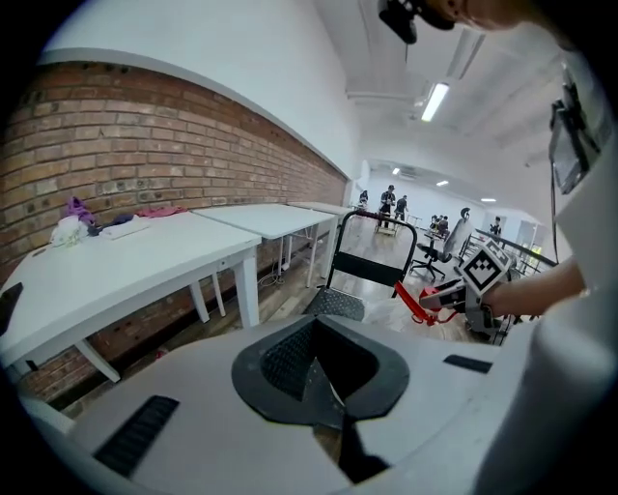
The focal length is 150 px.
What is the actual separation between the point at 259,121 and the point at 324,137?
1.028m

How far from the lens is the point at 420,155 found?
2.828 m

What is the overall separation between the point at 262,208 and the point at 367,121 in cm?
424.0

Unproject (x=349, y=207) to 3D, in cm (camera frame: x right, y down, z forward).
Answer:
(102.8, -110.7, 395.5)

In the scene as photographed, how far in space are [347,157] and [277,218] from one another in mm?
2734

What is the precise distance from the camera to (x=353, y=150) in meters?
3.032

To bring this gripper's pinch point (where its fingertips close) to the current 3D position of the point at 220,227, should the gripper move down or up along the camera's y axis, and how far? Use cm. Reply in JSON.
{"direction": "up", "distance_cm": 11.7}

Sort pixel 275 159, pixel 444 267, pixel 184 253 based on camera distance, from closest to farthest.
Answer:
pixel 184 253
pixel 275 159
pixel 444 267

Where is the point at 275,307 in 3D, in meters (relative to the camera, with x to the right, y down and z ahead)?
(-0.299, 0.499, 1.110)

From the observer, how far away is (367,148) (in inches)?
132.18

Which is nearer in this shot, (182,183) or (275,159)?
(182,183)

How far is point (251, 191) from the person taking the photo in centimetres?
104.3

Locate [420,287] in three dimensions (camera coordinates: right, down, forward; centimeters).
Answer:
(145.6, 55.4, 166.3)

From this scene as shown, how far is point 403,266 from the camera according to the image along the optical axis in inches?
88.79

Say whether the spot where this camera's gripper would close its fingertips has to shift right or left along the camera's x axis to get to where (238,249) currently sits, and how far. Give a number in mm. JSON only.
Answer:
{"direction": "left", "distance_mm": 198}

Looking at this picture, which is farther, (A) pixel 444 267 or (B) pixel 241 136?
(A) pixel 444 267

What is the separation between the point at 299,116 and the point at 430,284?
262.0cm

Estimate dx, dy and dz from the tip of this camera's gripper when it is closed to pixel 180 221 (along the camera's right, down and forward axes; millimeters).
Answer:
(-511, -147, 326)

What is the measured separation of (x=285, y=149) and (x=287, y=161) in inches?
4.97

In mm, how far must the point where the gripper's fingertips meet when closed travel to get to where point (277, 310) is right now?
1116

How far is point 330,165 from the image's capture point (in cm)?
239.9

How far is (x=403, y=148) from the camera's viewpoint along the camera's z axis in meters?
2.968

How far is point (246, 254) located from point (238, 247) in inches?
2.42

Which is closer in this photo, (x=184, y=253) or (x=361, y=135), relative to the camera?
(x=184, y=253)

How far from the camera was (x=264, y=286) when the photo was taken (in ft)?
4.364

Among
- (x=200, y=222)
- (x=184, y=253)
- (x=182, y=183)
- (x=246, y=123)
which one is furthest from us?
(x=246, y=123)

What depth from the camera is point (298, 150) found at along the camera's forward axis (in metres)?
1.428
